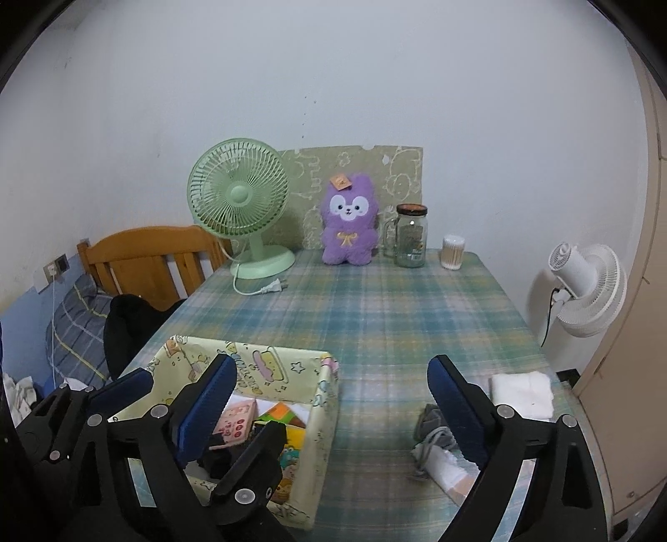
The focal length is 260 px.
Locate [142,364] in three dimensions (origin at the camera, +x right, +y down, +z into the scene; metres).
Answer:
(-0.330, 0.136, 0.346)

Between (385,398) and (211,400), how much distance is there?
259 mm

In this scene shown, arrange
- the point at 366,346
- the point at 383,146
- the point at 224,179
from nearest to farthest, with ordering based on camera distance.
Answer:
the point at 366,346 < the point at 224,179 < the point at 383,146

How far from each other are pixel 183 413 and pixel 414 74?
2.421 ft

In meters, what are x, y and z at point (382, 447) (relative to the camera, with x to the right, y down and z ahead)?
(0.056, 0.174, 0.237)

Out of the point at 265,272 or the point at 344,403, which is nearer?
the point at 344,403

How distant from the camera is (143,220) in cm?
74.4

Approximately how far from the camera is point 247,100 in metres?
0.533

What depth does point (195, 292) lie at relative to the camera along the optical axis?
0.562 metres

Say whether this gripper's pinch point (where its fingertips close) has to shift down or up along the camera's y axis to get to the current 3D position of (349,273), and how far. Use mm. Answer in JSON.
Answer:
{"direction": "up", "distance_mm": 68}

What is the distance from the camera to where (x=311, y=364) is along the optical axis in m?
0.243

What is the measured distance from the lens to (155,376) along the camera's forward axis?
0.225 metres

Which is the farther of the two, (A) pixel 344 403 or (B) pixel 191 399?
(A) pixel 344 403

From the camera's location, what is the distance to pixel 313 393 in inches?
10.28

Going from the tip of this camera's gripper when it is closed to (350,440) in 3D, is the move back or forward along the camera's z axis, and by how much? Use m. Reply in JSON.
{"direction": "forward", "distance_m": 0.120}

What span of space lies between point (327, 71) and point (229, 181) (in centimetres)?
38.5

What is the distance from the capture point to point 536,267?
0.651 metres

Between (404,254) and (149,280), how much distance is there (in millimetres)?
945

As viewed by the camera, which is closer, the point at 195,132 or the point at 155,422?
the point at 155,422

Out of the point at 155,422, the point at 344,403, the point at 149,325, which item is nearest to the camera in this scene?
the point at 155,422

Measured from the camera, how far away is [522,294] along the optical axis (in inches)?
27.90

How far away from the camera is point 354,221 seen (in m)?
0.582

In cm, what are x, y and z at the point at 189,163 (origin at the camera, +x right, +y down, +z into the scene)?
(-43.5, -37.7, 63.3)

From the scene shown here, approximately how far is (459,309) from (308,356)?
0.328 m

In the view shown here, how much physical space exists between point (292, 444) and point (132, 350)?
75.7 centimetres

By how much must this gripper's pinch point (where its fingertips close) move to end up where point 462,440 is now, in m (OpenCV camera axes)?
(0.045, 0.018, -0.058)

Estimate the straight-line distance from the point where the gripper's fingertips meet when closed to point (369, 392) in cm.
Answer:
20.8
